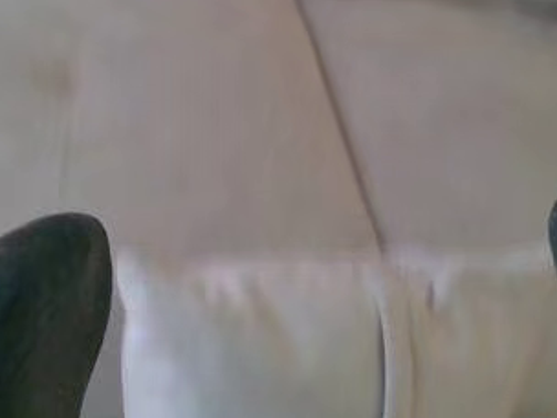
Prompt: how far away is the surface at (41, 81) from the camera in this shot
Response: approximately 27.9 in

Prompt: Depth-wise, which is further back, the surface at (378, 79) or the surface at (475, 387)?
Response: the surface at (378, 79)

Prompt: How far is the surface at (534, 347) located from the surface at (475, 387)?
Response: approximately 2.0 in

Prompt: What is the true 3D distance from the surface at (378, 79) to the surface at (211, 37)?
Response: approximately 8.0 in

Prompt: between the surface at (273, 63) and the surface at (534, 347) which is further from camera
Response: the surface at (273, 63)

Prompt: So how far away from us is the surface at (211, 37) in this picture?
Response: approximately 32.7 in

